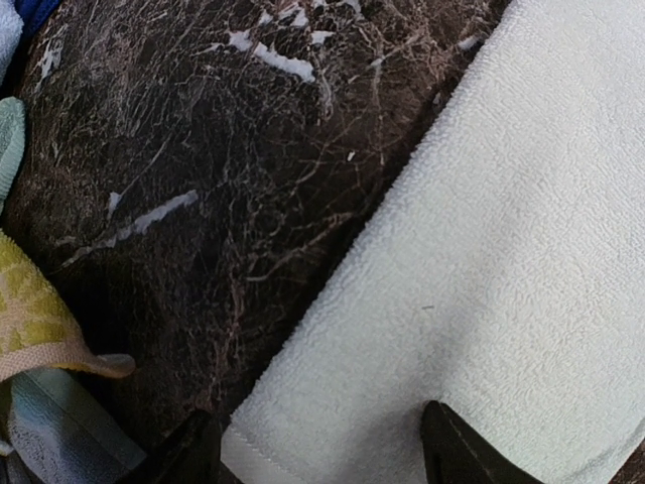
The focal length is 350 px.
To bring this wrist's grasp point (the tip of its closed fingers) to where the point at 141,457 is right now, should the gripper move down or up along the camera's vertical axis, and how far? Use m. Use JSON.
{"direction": "down", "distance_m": 0.040}

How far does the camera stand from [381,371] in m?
0.093

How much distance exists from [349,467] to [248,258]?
7.5 cm

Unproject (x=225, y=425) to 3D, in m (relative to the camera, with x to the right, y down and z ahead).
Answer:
(-0.033, 0.067, 0.112)

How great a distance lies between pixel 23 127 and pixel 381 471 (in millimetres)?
222

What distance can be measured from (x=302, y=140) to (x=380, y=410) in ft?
0.278

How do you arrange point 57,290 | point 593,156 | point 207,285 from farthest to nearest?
point 57,290 > point 207,285 > point 593,156

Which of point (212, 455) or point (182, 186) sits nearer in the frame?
point (212, 455)

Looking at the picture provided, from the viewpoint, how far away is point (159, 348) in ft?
0.389

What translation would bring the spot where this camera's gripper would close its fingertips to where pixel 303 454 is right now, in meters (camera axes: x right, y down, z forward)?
(-0.006, 0.014, 0.005)

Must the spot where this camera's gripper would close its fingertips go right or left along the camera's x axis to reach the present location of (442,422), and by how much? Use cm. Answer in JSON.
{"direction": "right", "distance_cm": 3.1}

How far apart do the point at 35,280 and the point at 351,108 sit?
127 millimetres

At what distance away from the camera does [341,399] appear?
9.5 cm

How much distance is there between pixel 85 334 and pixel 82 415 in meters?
0.037

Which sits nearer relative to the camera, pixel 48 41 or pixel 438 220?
pixel 438 220

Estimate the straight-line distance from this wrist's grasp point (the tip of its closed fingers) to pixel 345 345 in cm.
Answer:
2.6

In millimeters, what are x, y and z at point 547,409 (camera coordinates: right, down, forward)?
(70, 50, 79)

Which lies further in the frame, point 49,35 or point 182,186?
point 49,35

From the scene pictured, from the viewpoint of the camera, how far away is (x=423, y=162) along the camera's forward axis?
0.092 meters

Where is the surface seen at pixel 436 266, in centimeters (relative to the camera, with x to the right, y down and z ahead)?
(3.4, 0.6, 9.0)

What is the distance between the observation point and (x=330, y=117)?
101 millimetres

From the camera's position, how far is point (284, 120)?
104 mm

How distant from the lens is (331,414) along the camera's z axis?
96mm

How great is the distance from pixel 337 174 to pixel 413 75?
0.129 ft

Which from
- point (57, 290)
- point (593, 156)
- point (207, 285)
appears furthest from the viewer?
point (57, 290)

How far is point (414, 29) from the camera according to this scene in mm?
93

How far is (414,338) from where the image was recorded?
0.091 m
